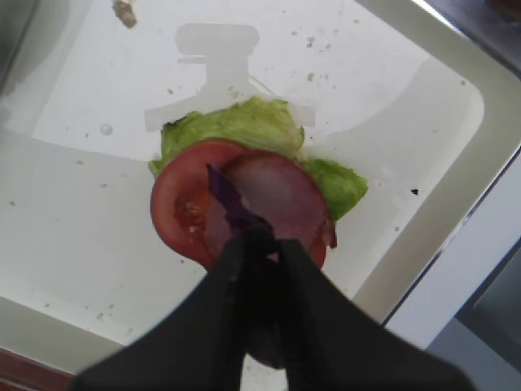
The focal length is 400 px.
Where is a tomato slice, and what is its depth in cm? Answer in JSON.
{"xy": [180, 201], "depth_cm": 18.7}
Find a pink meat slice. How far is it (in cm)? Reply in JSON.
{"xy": [278, 191], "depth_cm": 17.6}
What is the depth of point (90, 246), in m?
0.221
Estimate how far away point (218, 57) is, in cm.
19.5
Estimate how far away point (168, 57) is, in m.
0.193
